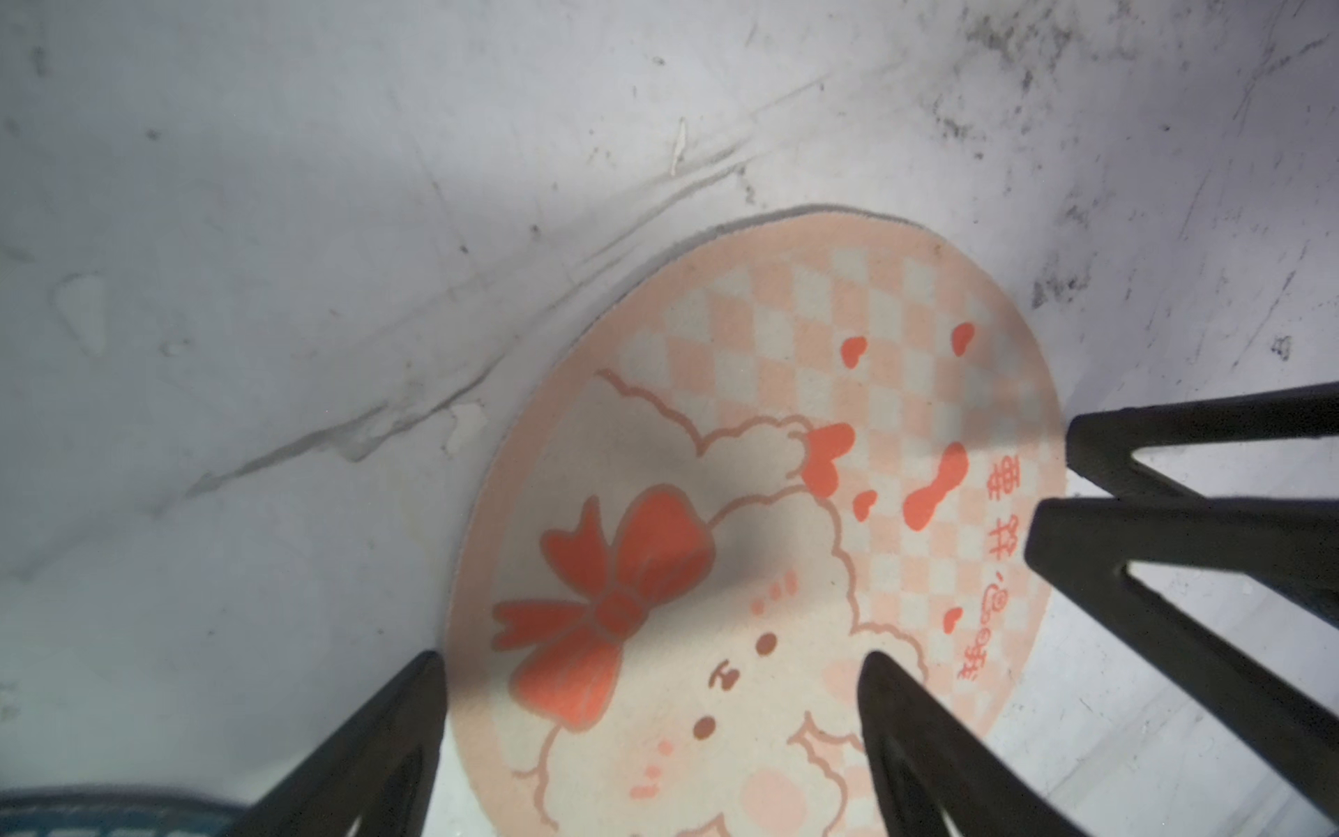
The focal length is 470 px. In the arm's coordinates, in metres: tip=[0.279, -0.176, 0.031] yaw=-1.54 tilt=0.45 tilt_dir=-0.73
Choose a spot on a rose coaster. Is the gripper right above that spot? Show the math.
Rose coaster: pixel (778, 463)
Spot straight below the gripper: (642, 636)
Gap right in the image ≈ 0.033 m
Gap up in the image ≈ 0.036 m
Image right, in the arm's axes = (cos(yaw), sin(yaw)) = (cos(-1.54), sin(-1.54)) = (0.031, -1.000)
Image up, in the arm's axes = (-sin(yaw), cos(yaw)) = (1.000, 0.031)
Move = gap right * image right + gap up * image up = 0.033 * (0.031, -1.000) + 0.036 * (1.000, 0.031) = (0.037, -0.032) m
Goal = tip + move = (0.279, -0.176) + (0.037, -0.032) = (0.316, -0.208) m
Length of the move = sqrt(0.037^2 + (-0.032)^2) = 0.049 m
Lined up (within 0.02 m)? 0.049 >= 0.02, so no
